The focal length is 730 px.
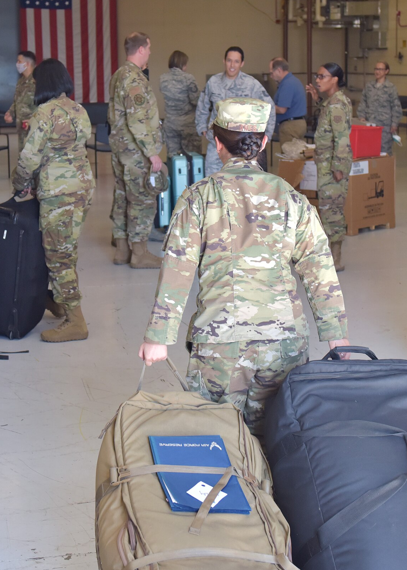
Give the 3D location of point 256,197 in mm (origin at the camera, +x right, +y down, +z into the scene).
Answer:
(135, -224, 1857)

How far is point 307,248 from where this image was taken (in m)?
1.91

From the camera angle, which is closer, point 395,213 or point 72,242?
point 72,242

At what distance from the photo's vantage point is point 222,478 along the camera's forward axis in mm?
1481

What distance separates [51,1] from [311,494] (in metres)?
14.2

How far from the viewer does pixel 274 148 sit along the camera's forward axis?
11.6 m

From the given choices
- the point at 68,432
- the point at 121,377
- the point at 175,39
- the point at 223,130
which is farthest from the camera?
the point at 175,39

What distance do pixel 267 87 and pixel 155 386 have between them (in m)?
12.1

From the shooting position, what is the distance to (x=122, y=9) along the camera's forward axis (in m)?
14.8

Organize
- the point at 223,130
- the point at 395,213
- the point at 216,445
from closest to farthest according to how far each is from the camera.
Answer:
the point at 216,445 < the point at 223,130 < the point at 395,213

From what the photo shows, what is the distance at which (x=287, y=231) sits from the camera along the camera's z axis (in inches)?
73.7

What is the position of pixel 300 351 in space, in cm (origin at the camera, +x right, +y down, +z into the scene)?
(25, 18, 192)

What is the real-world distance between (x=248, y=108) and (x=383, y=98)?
7676 mm

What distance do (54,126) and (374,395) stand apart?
8.20 feet

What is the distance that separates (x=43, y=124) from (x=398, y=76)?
39.4ft

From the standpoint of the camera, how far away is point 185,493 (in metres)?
1.45

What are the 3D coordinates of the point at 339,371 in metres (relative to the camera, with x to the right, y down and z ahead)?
(0.31, 0.20, 1.66)

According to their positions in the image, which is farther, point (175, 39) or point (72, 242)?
point (175, 39)

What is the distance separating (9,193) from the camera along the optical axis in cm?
813

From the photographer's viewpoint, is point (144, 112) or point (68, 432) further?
point (144, 112)

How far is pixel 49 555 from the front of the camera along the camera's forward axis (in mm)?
2139

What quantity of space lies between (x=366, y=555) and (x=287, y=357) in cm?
62

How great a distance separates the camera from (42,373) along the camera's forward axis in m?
3.50
